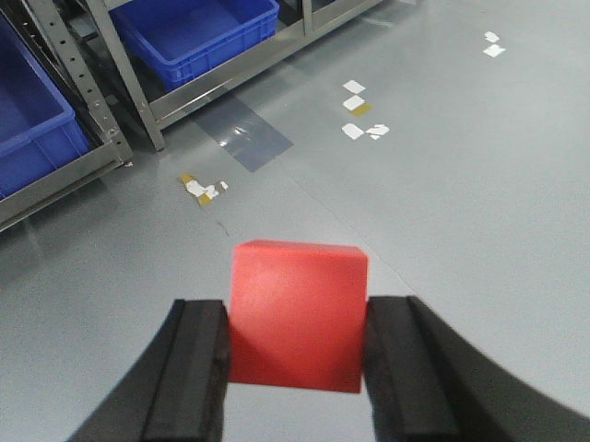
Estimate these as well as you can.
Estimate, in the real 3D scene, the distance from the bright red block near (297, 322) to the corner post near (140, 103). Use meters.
1.30 metres
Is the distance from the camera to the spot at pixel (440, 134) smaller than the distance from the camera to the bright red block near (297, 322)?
nope
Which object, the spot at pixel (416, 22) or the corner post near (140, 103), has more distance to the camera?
the spot at pixel (416, 22)
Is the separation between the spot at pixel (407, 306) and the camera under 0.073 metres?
nope
